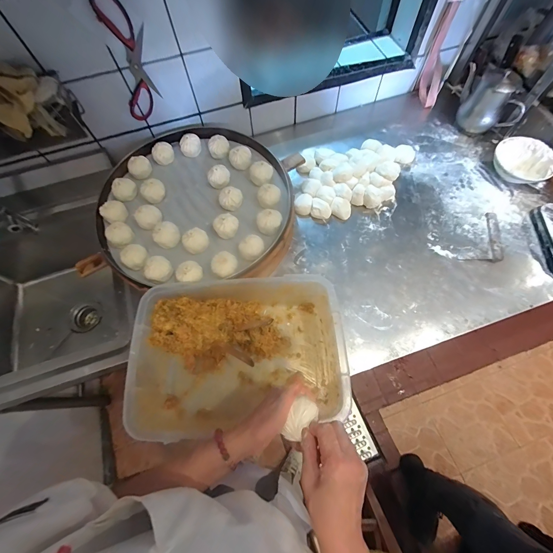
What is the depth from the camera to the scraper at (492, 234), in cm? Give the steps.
Edges: (487, 212), (487, 261)
Real span across the line of sight ≈ 13.1 cm
Span in pixels = 261 - 212 = 49 px
Focal length ≈ 270 px
Distance = focal length · real span / span in pixels = 270 · 13.1 / 49 = 72.2 cm
